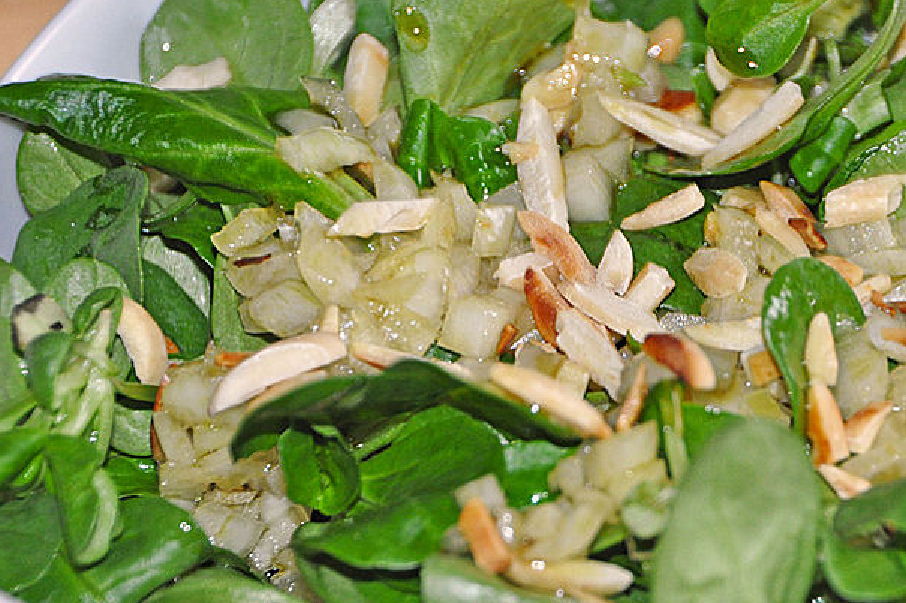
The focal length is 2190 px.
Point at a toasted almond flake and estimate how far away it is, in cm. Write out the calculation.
Pixel: (274, 367)
Opposite edges: (207, 404), (339, 337)
Size in pixels = √((339 - 207)² + (404 - 337)²) = 148 px
Actual size ≈ 1.9 cm
Depth = focal length × actual size / size in pixels = 2190 × 1.9 / 148 = 28.1 cm
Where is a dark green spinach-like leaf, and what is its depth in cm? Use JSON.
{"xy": [177, 135], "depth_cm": 29.8}
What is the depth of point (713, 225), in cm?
30.2
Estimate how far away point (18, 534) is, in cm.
27.4
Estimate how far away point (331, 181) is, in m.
0.301
